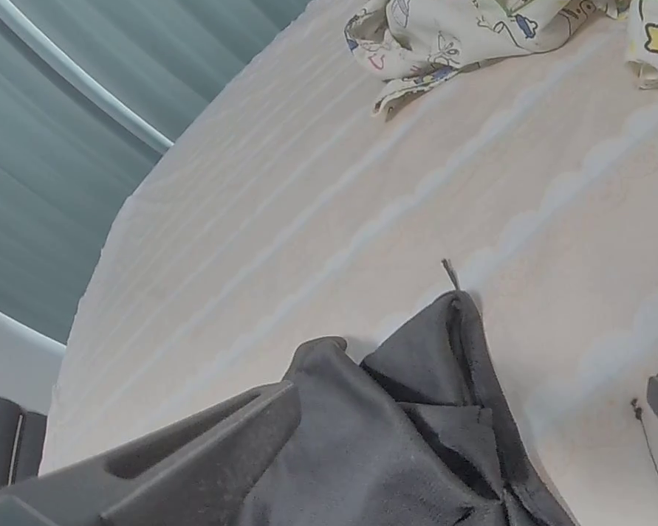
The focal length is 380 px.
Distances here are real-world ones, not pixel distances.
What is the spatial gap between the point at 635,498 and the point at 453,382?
8.4cm

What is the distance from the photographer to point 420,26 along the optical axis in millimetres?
273

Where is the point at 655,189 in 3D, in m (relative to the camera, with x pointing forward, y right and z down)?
(0.124, 0.140, -0.028)

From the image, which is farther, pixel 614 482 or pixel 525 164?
pixel 525 164

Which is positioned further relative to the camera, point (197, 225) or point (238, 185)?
point (197, 225)

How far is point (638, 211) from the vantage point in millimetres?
128

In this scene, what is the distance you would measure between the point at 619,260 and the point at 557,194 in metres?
0.049

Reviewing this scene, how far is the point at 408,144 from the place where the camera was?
0.278 meters

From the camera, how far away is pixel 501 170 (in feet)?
0.651

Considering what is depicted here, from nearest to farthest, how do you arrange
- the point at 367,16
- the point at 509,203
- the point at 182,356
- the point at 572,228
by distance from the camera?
the point at 572,228
the point at 509,203
the point at 367,16
the point at 182,356

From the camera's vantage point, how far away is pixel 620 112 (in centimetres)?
14.9

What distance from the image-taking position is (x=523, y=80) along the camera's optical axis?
8.41 inches

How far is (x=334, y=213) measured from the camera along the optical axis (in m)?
0.309

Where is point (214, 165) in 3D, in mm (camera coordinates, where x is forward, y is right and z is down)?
(680, -206, -162)

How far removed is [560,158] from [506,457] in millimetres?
148

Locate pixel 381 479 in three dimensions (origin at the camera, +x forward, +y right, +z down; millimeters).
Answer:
(159, 17, 94)

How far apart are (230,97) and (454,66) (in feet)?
2.702

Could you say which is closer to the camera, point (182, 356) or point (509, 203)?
point (509, 203)

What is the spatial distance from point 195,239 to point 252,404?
49.5 cm

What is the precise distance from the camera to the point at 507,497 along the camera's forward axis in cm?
12.4

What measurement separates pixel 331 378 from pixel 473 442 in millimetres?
80

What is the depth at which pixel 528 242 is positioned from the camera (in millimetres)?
167

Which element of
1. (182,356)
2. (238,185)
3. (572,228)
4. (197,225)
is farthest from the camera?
(197,225)
